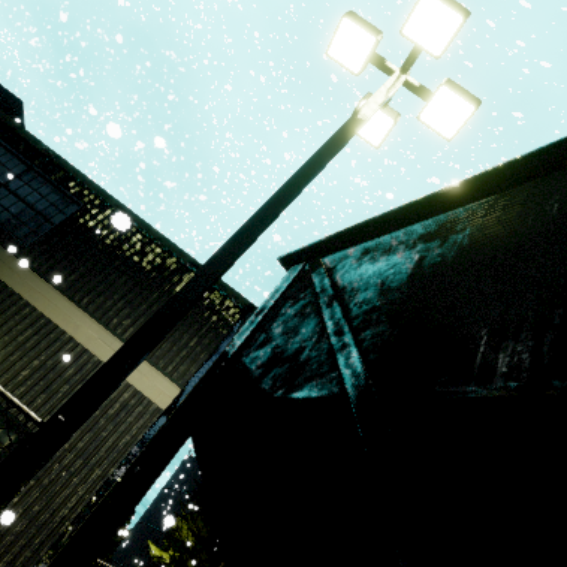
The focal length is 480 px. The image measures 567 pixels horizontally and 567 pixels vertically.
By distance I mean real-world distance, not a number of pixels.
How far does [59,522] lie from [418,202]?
7274 mm

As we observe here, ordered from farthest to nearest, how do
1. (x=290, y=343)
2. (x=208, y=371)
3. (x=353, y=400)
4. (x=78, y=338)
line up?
1. (x=78, y=338)
2. (x=208, y=371)
3. (x=290, y=343)
4. (x=353, y=400)

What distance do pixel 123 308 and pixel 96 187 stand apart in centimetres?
279

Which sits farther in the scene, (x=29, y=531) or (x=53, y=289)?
(x=53, y=289)

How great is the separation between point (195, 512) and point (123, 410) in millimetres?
16297

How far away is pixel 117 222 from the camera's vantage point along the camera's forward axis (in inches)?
169

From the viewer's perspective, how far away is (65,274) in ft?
29.0

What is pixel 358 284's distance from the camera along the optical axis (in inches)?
81.9

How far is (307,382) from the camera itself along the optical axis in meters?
1.69

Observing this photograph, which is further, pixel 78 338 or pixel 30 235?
pixel 30 235

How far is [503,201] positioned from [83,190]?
9594 millimetres

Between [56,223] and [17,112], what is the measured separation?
7.33 meters

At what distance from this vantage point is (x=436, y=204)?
2102 millimetres

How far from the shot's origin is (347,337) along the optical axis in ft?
5.68

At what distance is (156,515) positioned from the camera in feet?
122

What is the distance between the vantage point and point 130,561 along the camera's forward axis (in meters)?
34.4

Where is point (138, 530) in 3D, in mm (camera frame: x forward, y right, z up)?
(37218, -11248, -19079)

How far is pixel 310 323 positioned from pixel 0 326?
7.71 meters

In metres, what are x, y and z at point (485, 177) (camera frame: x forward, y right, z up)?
(1.91, 0.80, 0.42)

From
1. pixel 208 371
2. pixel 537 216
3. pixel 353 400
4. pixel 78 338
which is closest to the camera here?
pixel 353 400

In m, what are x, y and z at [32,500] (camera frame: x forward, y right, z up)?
(6.98, -3.68, -3.17)

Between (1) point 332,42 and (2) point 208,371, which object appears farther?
(1) point 332,42

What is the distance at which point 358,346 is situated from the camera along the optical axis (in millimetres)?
1663
